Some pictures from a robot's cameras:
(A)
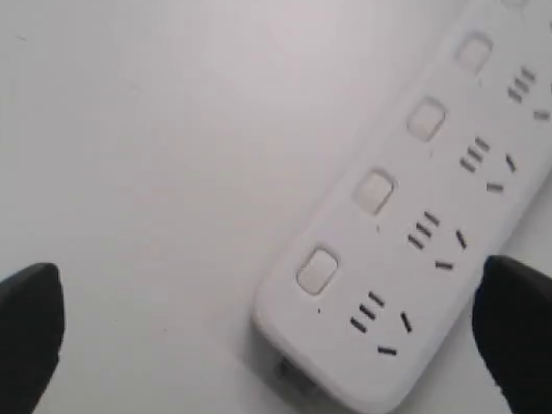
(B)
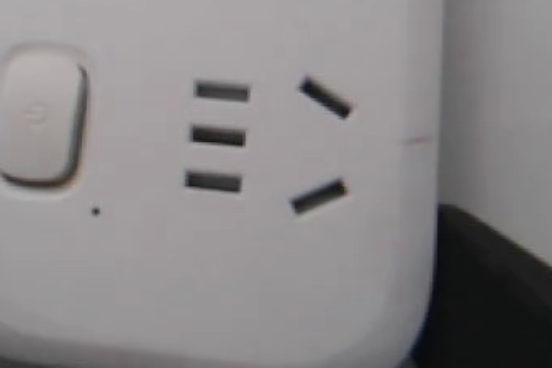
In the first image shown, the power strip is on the right.
